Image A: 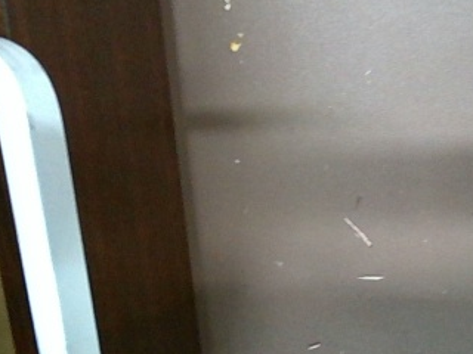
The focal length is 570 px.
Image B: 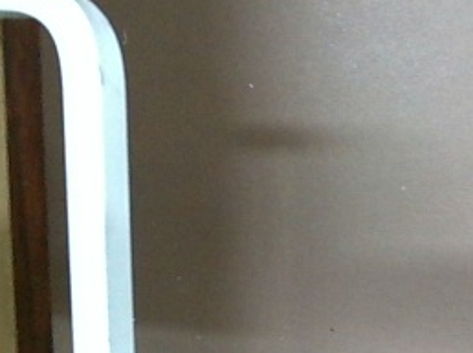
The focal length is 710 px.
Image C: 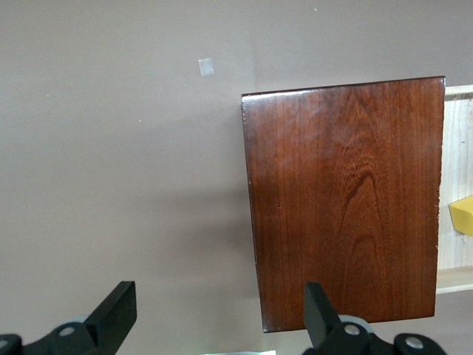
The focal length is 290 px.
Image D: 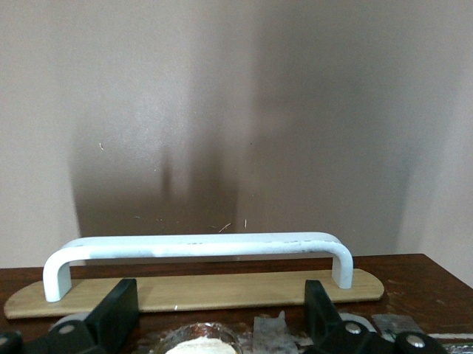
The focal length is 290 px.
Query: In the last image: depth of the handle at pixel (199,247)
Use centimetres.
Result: 15.8
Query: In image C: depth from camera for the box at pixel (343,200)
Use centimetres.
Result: 38.3
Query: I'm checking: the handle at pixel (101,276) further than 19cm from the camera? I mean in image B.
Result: No.
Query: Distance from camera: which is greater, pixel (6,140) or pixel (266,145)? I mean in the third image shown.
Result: pixel (6,140)
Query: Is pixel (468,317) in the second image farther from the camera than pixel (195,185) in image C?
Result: No.
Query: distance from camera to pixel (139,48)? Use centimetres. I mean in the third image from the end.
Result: 29.1
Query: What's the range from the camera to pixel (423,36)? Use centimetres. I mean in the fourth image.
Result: 27.4
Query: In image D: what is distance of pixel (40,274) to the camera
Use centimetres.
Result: 19.4
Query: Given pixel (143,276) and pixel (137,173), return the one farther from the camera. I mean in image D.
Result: pixel (137,173)
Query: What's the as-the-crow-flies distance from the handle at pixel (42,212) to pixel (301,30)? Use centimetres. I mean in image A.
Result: 15.8
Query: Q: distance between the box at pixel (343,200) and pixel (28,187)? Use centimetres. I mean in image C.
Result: 61.5
